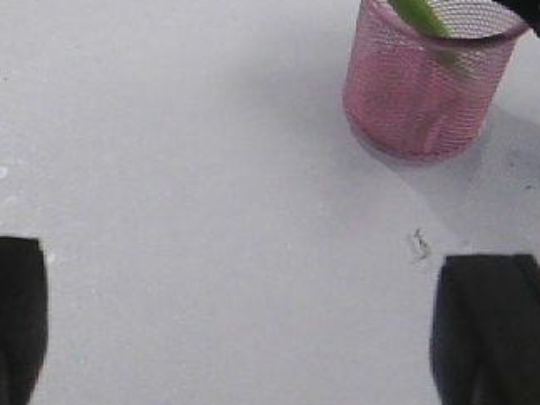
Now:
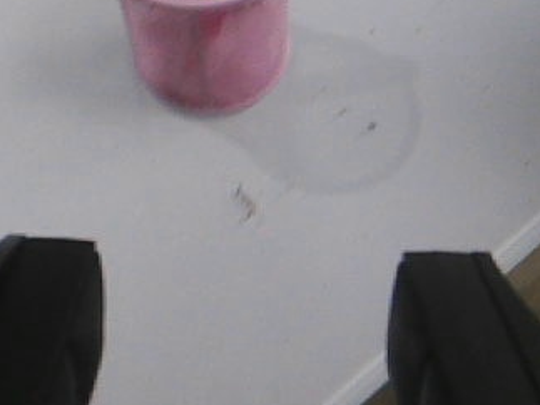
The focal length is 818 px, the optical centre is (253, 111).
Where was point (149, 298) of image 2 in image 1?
[318, 302]
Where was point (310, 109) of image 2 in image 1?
[494, 178]
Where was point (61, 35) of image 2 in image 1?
[279, 63]
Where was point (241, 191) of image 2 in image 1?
[418, 235]
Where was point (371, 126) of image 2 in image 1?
out of view
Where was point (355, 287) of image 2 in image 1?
hidden
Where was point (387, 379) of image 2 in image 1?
out of view
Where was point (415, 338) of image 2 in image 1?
on the gripper
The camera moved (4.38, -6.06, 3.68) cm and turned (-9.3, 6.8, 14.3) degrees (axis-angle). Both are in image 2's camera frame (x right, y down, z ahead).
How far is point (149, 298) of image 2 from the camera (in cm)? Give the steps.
Match in image 1: (318, 302)
Lens distortion: small
With the camera's turn undone = (318, 302) rotated by (9.3, -6.8, -14.3) degrees = (249, 157)
Shift in y = 157 − 298 = -141 px
Pixels from centre = 157 − 111 = 46 px
Depth = (focal length × move down − pixels from centre × move ahead) / shift = (818 × (-6.06) − 46 × 3.68) / (-141) = (-4957.08 − 169.28) / (-141) = -5126.36 / (-141) = 36.4 cm
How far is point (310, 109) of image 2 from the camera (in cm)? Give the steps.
Match in image 1: (494, 178)
Lens distortion: small
With the camera's turn undone = (494, 178) rotated by (9.3, -6.8, -14.3) degrees = (386, -2)
Shift in y = -2 − 109 = -111 px
Pixels from centre = -2 − 111 = -113 px
Depth = (focal length × move down − pixels from centre × move ahead) / shift = (818 × (-6.06) − (-113) × 3.68) / (-111) = (-4957.08 − (-415.84)) / (-111) = -4541.24 / (-111) = 40.9 cm
